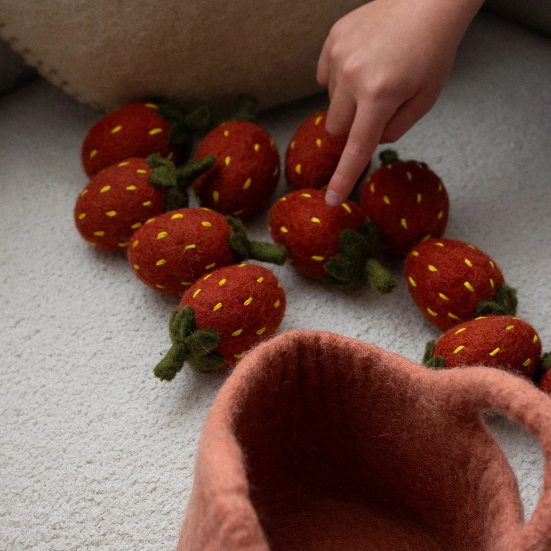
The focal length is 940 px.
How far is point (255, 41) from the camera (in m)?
0.587
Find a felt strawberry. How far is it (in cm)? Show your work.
Pixel: (192, 248)
Endpoints: (128, 254), (283, 247)
Size in the image = √((283 - 128)² + (254 - 247)²) = 155 px
Real size ≈ 8.5 cm
Distance from the camera = focal length × real size / size in the image = 940 × 8.5 / 155 = 51.5 cm
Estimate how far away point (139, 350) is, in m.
0.531
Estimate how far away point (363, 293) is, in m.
0.550
